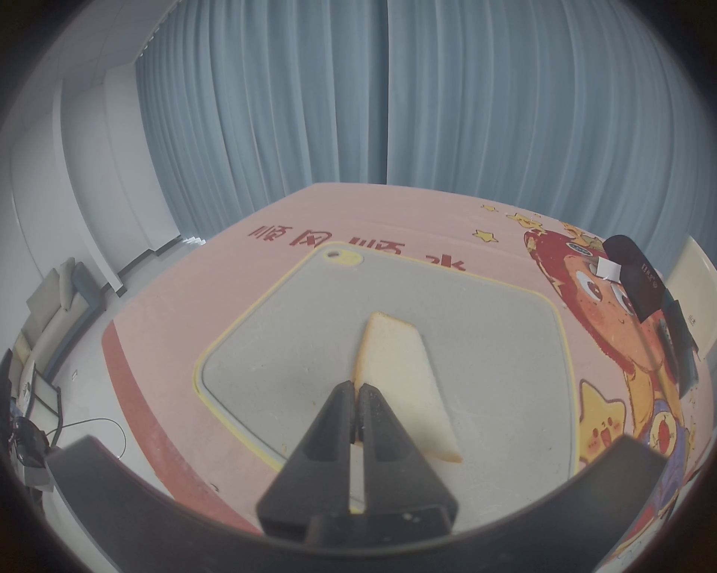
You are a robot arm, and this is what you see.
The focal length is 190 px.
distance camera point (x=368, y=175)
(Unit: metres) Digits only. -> 0.88
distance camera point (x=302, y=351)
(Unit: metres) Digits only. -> 0.12
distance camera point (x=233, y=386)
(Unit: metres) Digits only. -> 0.10
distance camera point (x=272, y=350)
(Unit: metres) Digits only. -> 0.12
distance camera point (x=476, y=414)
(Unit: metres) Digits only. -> 0.09
